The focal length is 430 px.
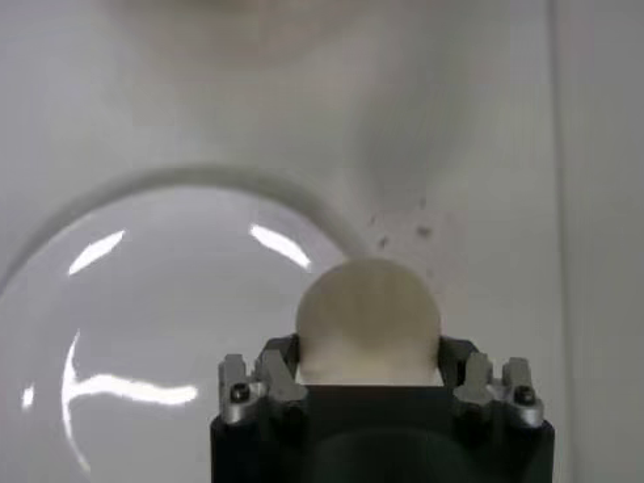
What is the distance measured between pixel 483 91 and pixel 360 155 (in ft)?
0.468

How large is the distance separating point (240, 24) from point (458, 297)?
0.319 meters

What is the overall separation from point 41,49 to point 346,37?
0.258 m

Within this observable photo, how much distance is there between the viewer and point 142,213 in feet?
1.146

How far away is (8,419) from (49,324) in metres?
0.073

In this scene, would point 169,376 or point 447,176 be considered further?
point 447,176

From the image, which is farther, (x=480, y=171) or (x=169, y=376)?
(x=480, y=171)

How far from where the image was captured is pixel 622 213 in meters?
0.354

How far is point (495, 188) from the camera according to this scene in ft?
1.346

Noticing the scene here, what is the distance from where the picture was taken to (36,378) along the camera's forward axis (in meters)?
0.340

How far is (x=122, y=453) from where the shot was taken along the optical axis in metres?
0.352

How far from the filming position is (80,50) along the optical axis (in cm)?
36.9

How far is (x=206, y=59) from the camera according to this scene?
38.1cm

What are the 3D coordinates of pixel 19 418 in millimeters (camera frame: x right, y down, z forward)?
(-228, 133, 335)

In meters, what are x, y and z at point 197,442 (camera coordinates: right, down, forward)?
(-0.103, 0.167, 0.360)

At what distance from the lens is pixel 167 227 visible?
35.6cm

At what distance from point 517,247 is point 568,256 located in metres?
0.057

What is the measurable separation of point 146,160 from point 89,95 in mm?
70

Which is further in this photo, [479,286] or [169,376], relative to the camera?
[479,286]

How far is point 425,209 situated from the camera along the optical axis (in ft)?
1.315

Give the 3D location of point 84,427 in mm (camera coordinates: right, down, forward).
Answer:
(-187, 147, 349)
